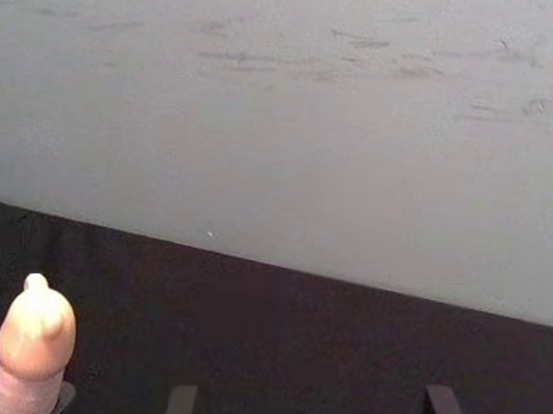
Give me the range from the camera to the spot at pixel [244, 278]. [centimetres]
42.5cm
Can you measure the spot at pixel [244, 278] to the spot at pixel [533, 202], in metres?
0.213m
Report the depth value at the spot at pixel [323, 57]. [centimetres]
38.0cm
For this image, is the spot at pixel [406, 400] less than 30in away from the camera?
yes
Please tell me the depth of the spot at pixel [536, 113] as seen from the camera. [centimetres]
35.1cm
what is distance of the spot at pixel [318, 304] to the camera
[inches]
15.7in
